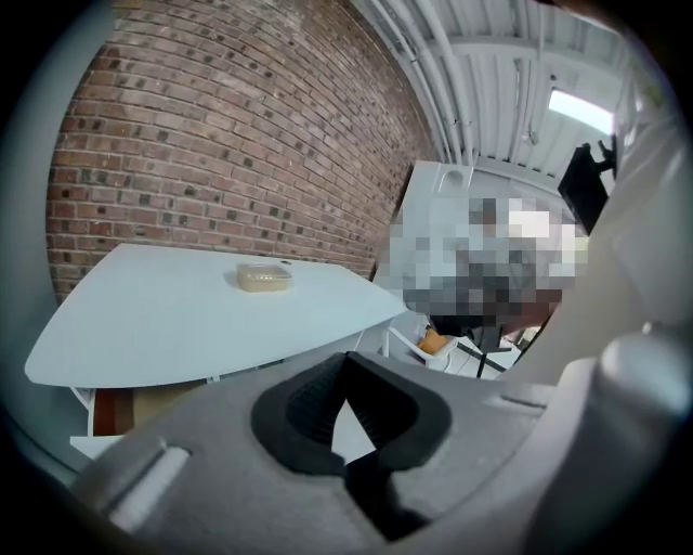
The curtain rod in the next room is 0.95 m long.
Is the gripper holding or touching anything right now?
Nothing that I can see.
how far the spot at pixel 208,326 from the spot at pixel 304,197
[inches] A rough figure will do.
Roughly 30 inches
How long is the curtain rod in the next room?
0.95 m
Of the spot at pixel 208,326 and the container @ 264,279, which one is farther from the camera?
The container @ 264,279
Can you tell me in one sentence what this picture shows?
A wide-angle view past a gripper shows a white table with a small clear container on it, in a room with a brick wall.
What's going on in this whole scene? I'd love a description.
A gripper with black fingers points into a room with a red-brown brick wall and a white ceiling with pipes and a bright light. A white table stands by the wall with a see-through container on top and an open drawer-like space below. Part of the right side is blurred out with pixelation, and some furniture and an orange item sit beneath it.
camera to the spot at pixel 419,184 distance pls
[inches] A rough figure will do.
Roughly 53 inches
